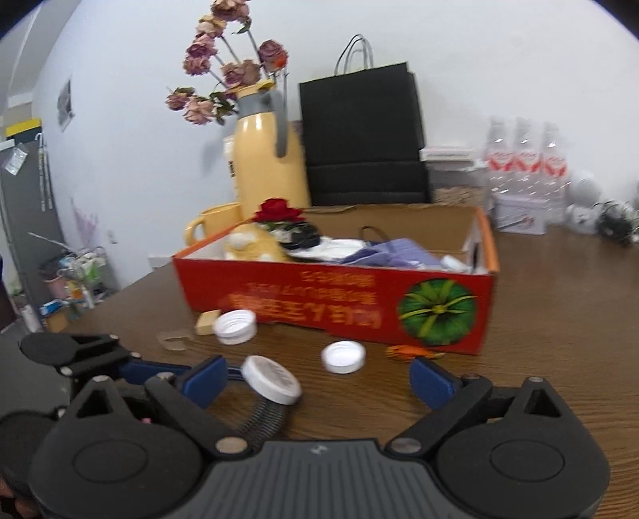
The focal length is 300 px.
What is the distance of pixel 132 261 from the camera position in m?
1.358

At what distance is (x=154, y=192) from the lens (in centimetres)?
104.7

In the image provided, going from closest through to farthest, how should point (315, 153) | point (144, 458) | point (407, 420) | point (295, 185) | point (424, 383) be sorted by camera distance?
point (144, 458) < point (424, 383) < point (407, 420) < point (295, 185) < point (315, 153)

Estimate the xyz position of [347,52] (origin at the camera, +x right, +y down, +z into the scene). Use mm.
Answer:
(65, -560, 540)

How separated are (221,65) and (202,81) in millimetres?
104

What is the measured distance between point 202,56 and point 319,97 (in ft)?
0.913

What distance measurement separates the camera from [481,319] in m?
0.190

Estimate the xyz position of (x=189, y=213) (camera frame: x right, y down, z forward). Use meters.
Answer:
(-0.489, -0.277, 1.008)

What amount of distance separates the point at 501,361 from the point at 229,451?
216 mm

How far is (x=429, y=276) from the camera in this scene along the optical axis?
7.64 inches

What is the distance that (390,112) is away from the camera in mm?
484

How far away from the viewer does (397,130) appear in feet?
1.624

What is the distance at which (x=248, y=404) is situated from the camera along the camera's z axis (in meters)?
0.199

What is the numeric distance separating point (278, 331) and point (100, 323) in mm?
300

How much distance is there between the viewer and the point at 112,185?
1177 millimetres

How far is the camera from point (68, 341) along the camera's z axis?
0.472 ft

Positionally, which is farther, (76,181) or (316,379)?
(76,181)

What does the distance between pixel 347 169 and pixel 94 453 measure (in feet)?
2.020

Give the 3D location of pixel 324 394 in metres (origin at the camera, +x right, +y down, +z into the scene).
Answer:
(0.003, 0.075, 0.201)

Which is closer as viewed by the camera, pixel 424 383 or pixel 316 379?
pixel 424 383

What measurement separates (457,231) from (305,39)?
62.3 centimetres

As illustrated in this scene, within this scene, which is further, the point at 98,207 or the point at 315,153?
the point at 98,207

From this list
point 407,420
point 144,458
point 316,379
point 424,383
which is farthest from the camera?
point 316,379
